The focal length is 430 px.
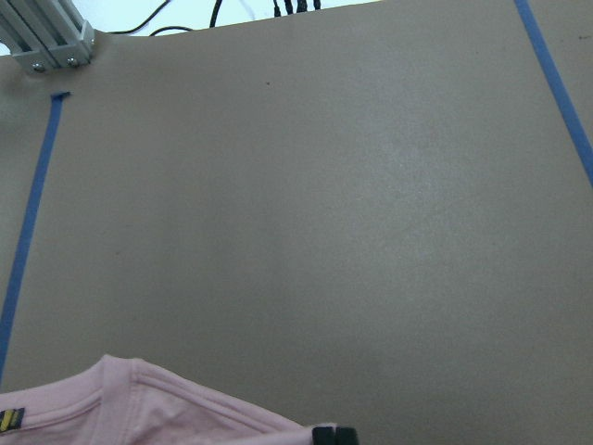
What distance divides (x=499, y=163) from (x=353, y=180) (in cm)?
9.9

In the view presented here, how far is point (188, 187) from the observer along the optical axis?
12.41 inches

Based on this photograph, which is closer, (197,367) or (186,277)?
(197,367)

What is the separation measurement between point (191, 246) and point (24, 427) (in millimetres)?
144

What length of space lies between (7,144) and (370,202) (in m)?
0.306

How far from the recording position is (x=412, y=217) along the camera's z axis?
0.924 feet

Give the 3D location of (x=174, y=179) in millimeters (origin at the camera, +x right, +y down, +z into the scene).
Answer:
(-92, -31, 321)

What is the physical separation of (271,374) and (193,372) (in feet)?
0.155

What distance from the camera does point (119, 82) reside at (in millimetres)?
375

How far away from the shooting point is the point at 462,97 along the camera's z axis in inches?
12.57

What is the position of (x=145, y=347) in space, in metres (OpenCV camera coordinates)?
(-0.094, 0.078, 0.265)

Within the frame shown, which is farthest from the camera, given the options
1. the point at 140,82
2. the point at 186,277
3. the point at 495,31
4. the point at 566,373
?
the point at 140,82

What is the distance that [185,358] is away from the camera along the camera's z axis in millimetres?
259

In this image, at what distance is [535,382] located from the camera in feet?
0.751

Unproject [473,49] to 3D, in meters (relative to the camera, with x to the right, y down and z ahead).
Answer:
(0.139, -0.136, 0.339)

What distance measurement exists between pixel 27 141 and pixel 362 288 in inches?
11.91

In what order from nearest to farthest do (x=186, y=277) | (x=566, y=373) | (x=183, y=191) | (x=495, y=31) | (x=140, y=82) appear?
(x=566, y=373) < (x=186, y=277) < (x=183, y=191) < (x=495, y=31) < (x=140, y=82)

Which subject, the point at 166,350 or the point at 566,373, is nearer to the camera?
the point at 566,373

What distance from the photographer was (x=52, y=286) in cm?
29.4

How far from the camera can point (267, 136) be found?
0.328 meters

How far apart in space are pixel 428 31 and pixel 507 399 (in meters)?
0.282

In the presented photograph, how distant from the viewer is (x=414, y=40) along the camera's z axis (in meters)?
0.351

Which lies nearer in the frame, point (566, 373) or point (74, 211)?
point (566, 373)
